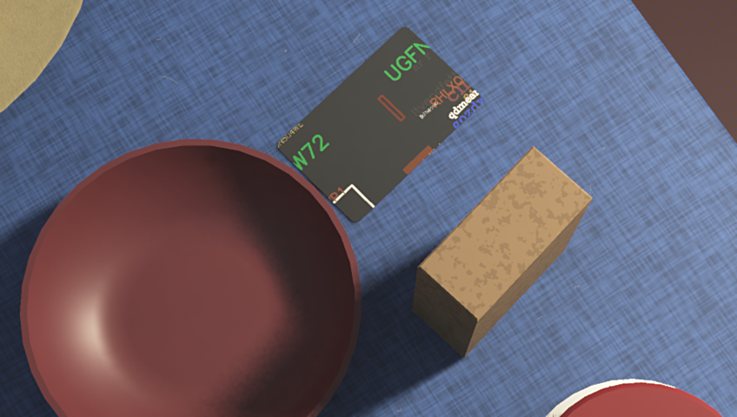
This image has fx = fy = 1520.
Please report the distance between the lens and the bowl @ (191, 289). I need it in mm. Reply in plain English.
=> From the lens, the bowl @ (191, 289) is about 692 millimetres away.
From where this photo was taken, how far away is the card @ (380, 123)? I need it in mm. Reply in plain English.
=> Measured from the camera, the card @ (380, 123) is 714 millimetres away.
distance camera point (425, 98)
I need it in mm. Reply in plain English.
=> Point (425, 98) has a depth from the camera of 717 millimetres.
